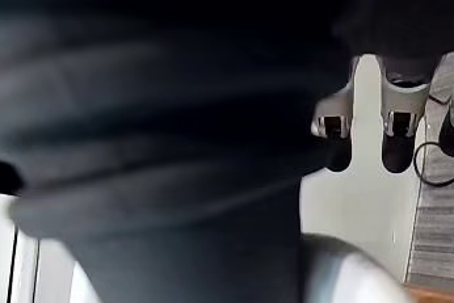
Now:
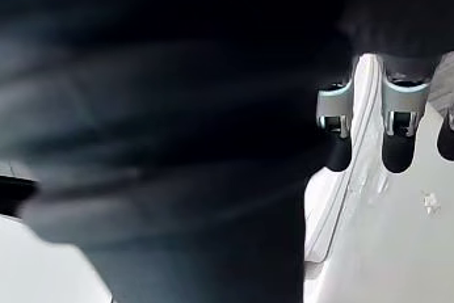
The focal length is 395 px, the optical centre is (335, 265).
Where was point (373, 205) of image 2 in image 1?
hidden
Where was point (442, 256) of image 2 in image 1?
[365, 170]
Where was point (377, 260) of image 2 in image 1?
hidden
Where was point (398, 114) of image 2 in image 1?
on the gripper
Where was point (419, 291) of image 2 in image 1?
[345, 208]
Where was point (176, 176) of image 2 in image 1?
on the gripper
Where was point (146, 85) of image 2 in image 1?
on the gripper
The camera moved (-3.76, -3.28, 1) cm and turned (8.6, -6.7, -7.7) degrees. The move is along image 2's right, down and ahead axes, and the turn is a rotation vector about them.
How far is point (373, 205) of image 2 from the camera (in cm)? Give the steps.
Match in image 1: hidden, so can't triangulate
Estimated depth: about 60.5 cm
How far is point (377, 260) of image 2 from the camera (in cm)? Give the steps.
Match in image 1: hidden, so can't triangulate
Estimated depth: about 61.1 cm
